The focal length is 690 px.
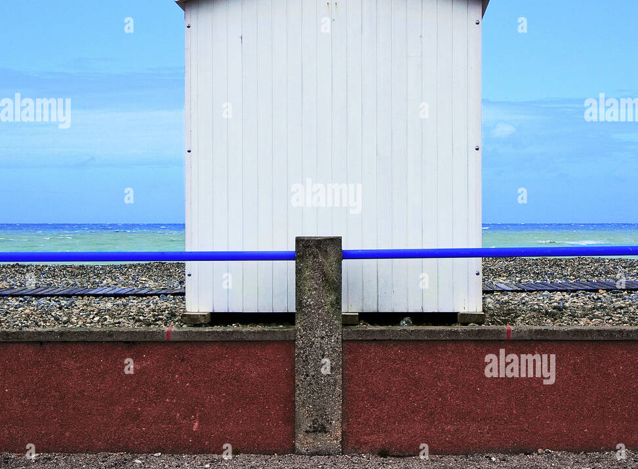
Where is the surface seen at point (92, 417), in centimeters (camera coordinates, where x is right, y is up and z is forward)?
(-148, -120, 455)

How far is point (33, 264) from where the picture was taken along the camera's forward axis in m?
29.1

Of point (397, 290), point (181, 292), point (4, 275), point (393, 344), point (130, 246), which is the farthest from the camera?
point (130, 246)

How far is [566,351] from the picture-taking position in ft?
14.6

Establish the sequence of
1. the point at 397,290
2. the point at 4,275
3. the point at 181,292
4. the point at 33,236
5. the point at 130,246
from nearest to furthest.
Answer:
the point at 397,290, the point at 181,292, the point at 4,275, the point at 130,246, the point at 33,236

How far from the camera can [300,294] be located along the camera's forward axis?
14.8ft

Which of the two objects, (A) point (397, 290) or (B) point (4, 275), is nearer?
(A) point (397, 290)

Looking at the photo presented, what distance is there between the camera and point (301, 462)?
175 inches

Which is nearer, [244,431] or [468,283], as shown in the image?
[244,431]

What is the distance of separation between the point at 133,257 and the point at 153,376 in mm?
785

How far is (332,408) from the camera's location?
14.8 feet

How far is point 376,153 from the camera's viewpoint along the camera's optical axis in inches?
238

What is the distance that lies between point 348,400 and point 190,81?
10.7ft

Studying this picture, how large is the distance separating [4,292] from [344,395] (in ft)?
30.4

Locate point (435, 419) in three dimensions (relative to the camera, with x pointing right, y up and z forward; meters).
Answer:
(0.76, -1.20, 4.51)

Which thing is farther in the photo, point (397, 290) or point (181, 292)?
point (181, 292)

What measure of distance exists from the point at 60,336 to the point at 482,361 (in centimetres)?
273

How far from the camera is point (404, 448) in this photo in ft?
14.8

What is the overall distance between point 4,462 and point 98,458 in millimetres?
591

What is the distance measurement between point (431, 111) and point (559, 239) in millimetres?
46223

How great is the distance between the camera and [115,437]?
4.57m

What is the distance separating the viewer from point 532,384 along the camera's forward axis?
4.47 metres

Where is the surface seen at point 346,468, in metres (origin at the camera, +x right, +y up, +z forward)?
(0.17, -1.46, 4.34)
